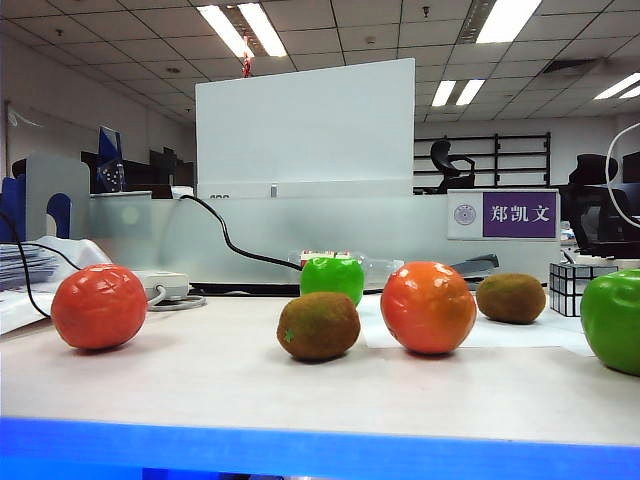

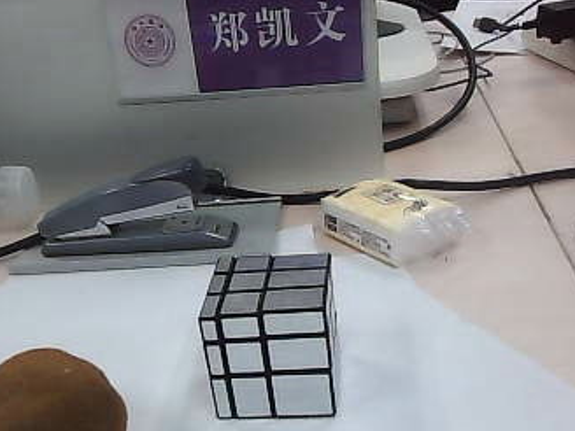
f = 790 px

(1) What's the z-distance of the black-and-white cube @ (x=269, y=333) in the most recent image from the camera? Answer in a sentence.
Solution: The black-and-white cube @ (x=269, y=333) in the most recent image appears at a camera distance of 352 millimeters.
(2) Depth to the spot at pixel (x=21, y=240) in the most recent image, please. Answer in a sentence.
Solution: The camera is separated from the spot at pixel (x=21, y=240) in the most recent image by 566 millimeters.
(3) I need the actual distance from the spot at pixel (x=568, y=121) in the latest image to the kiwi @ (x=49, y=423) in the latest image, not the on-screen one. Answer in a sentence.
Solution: The Euclidean distance from the spot at pixel (x=568, y=121) in the latest image to the kiwi @ (x=49, y=423) in the latest image measures 534 millimeters.
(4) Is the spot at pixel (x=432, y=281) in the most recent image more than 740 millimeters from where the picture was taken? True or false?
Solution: false
